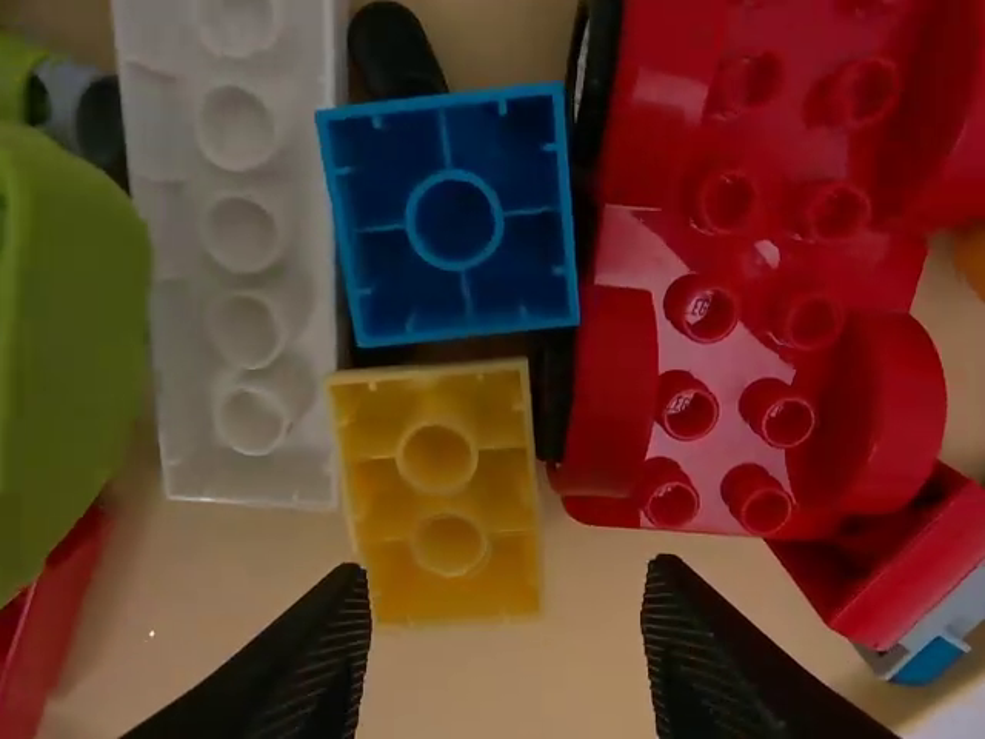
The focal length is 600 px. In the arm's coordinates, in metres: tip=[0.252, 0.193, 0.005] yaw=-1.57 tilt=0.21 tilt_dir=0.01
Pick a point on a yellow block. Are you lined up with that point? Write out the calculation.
Yellow block: pixel (450, 496)
Going straight down, the gripper lands at: (508, 568)
Offset right in the image ≈ -0.010 m
Offset up in the image ≈ 0.013 m
Image right, in the arm's axes = (cos(yaw), sin(yaw)) = (cos(-1.57), sin(-1.57)) = (0.001, -1.000)
Image up, in the arm's axes = (-sin(yaw), cos(yaw)) = (1.000, 0.001)
Move = offset right × image right + offset up × image up = -0.010 × (0.001, -1.000) + 0.013 × (1.000, 0.001) = (0.013, 0.010) m
Target = tip + move = (0.252, 0.193) + (0.013, 0.010) = (0.265, 0.203) m
Length of the move = √(0.013² + 0.010²) = 0.016 m
Lined up (within 0.02 m)? 0.016 < 0.02, so yes
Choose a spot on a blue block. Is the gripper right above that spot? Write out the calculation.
Blue block: pixel (531, 300)
Going straight down, the gripper lands at: (508, 568)
Offset right in the image ≈ 0.003 m
Offset up in the image ≈ 0.045 m
Image right, in the arm's axes = (cos(yaw), sin(yaw)) = (cos(-1.57), sin(-1.57)) = (0.001, -1.000)
Image up, in the arm's axes = (-sin(yaw), cos(yaw)) = (1.000, 0.001)
Move = offset right × image right + offset up × image up = 0.003 × (0.001, -1.000) + 0.045 × (1.000, 0.001) = (0.045, -0.003) m
Target = tip + move = (0.252, 0.193) + (0.045, -0.003) = (0.297, 0.190) m
Length of the move = √(0.045² + (-0.003)²) = 0.045 m
Lined up (within 0.02 m)? 0.045 ≥ 0.02, so no
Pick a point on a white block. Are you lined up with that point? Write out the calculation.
White block: pixel (200, 461)
Going straight down, the gripper lands at: (508, 568)
Offset right in the image ≈ -0.057 m
Offset up in the image ≈ 0.014 m
Image right, in the arm's axes = (cos(yaw), sin(yaw)) = (cos(-1.57), sin(-1.57)) = (0.001, -1.000)
Image up, in the arm's axes = (-sin(yaw), cos(yaw)) = (1.000, 0.001)
Move = offset right × image right + offset up × image up = -0.057 × (0.001, -1.000) + 0.014 × (1.000, 0.001) = (0.014, 0.057) m
Target = tip + move = (0.252, 0.193) + (0.014, 0.057) = (0.266, 0.250) m
Length of the move = √(0.014² + 0.057²) = 0.059 m
Lined up (within 0.02 m)? 0.059 ≥ 0.02, so no
